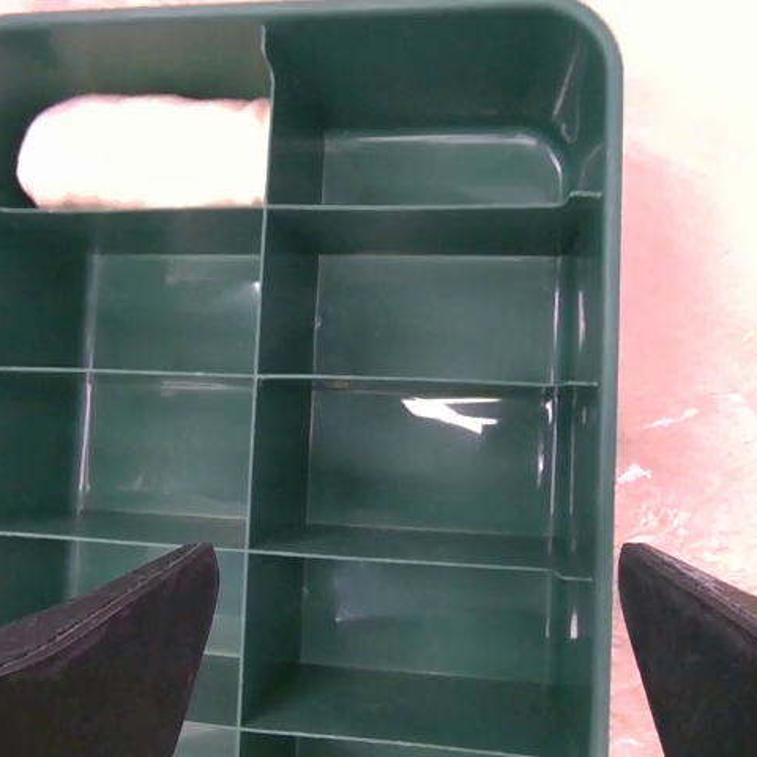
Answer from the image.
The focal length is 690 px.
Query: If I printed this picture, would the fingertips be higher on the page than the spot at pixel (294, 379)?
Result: No.
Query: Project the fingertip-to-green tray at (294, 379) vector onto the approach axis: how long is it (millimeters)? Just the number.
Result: 92
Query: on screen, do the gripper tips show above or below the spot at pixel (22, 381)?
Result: Below.
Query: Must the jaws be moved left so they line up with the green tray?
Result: Yes.
